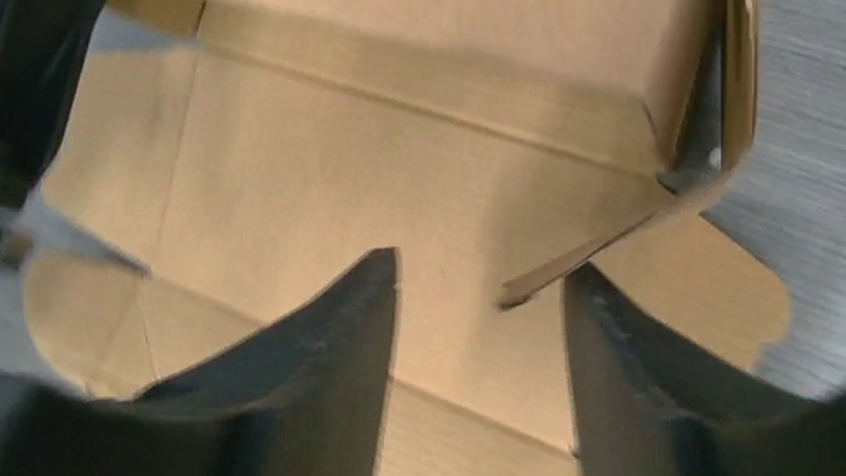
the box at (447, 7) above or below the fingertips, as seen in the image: Above.
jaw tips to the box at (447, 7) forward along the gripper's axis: 1.6 centimeters.
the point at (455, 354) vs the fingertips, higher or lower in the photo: Lower.
